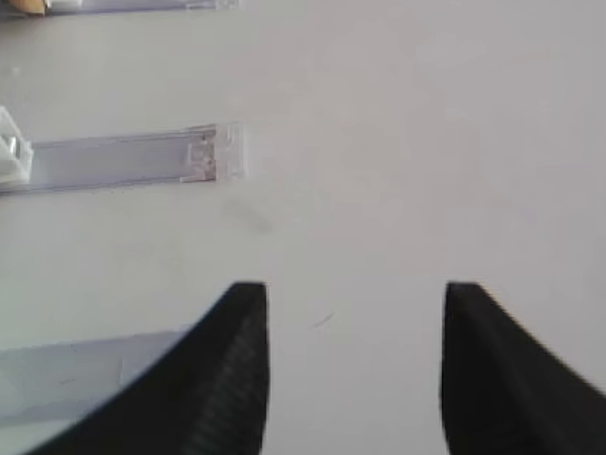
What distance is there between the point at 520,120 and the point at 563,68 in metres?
0.057

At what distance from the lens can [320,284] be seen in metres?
0.331

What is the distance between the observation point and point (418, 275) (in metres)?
0.336

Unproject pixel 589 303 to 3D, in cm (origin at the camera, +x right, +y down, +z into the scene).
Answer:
(13.6, 3.6, 32.8)

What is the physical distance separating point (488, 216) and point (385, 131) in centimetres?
7.7

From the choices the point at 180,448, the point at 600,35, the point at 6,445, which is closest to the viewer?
the point at 180,448

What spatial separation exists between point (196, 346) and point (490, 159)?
311 millimetres

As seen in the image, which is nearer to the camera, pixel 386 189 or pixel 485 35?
pixel 386 189

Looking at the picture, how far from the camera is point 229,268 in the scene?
1.102ft

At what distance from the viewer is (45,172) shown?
0.367 m

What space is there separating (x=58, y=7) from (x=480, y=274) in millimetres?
297

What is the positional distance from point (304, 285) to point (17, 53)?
22.5 cm

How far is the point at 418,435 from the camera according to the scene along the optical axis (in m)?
0.293

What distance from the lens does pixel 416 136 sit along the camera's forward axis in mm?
387

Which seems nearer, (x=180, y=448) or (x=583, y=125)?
(x=180, y=448)

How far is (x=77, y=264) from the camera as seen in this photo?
0.336 m

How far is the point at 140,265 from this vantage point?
33.6 centimetres

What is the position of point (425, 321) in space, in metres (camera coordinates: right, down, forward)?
(0.056, 0.043, 0.321)

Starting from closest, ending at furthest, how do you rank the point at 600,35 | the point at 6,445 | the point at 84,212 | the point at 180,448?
1. the point at 180,448
2. the point at 6,445
3. the point at 84,212
4. the point at 600,35

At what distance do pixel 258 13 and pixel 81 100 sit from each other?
0.123 metres

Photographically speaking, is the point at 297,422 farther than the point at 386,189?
No

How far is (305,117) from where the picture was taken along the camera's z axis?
1.290 ft

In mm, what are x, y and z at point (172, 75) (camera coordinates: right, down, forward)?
(-76, -88, 411)
